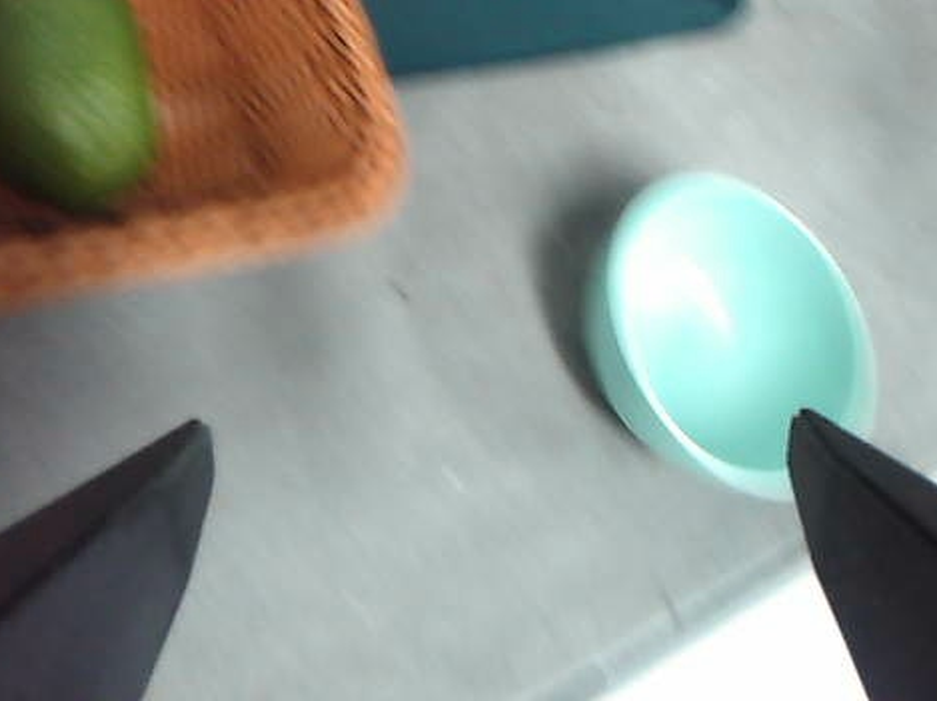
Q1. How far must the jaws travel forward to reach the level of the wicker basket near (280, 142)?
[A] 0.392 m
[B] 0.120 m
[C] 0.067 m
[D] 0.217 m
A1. D

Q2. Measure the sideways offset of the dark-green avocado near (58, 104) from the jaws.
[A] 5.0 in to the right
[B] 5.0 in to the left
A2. B

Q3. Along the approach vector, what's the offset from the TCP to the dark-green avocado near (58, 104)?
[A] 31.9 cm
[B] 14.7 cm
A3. B

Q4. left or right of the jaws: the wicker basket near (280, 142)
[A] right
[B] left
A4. B

